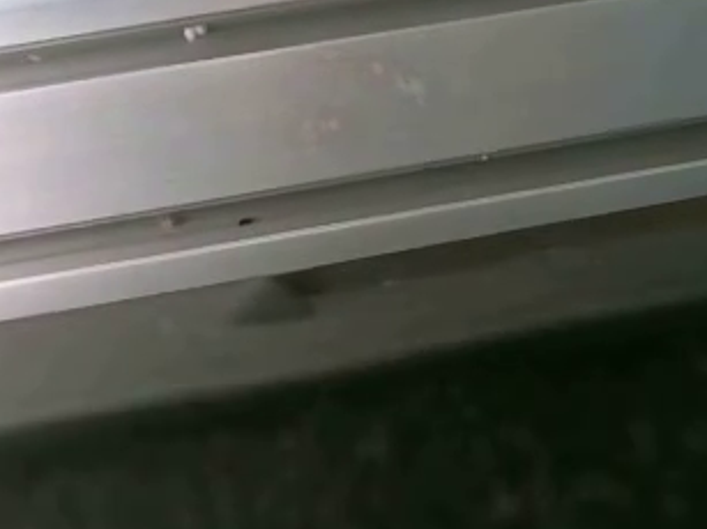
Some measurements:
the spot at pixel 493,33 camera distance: 20.8 cm.
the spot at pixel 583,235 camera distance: 21.9 cm.
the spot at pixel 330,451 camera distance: 18.6 cm.
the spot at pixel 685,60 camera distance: 21.3 cm.
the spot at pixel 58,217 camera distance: 20.6 cm.
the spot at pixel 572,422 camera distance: 18.8 cm.
